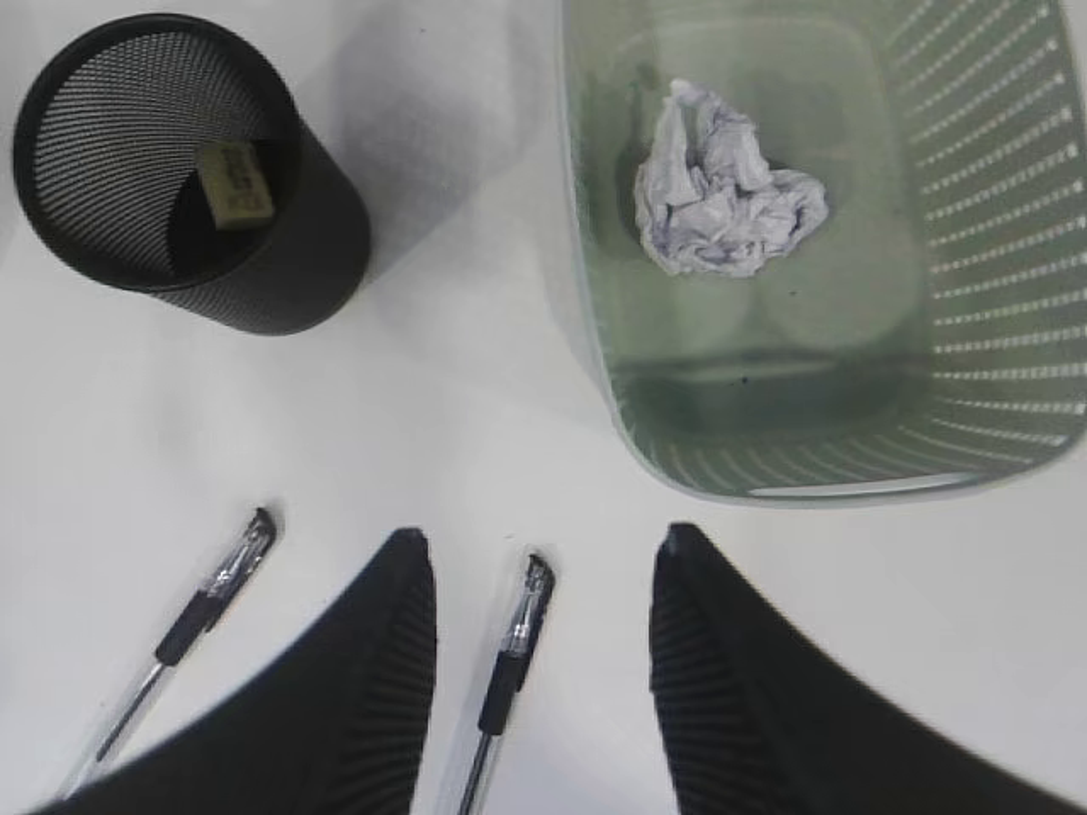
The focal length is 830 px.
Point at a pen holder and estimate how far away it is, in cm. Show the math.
Pixel: (148, 89)
Opposite edges: (22, 107), (368, 224)
Apparent size = sqrt((368 - 22)^2 + (224 - 107)^2) = 365 px
Actual size ≈ 11.8 cm
Depth = focal length * actual size / apparent size = 830 * 11.8 / 365 = 26.8 cm
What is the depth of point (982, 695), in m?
0.323
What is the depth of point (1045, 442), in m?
0.252
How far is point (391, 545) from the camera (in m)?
0.106
